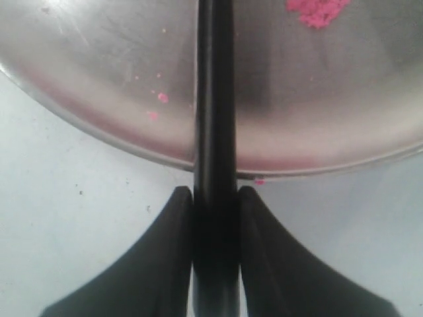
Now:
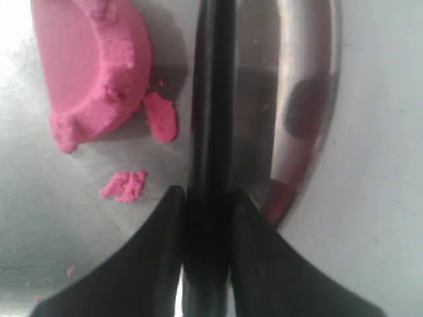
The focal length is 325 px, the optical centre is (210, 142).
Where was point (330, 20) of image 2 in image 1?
out of view
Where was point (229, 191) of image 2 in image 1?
on the gripper
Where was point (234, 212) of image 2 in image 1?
on the gripper
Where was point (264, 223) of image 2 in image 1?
on the gripper
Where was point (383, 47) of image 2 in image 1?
out of view
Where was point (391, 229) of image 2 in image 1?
out of view
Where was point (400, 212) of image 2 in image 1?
out of view
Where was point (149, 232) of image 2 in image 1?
on the gripper
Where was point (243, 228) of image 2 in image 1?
on the gripper
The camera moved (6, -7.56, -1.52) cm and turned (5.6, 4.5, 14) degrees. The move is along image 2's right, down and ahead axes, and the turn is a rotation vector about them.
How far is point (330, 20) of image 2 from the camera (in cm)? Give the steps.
Match in image 1: out of view, so can't triangulate
Depth by eye ~ 13.1 cm
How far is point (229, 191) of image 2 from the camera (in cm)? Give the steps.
Match in image 1: it moves with the camera, so can't triangulate
Depth by eye ~ 10.9 cm
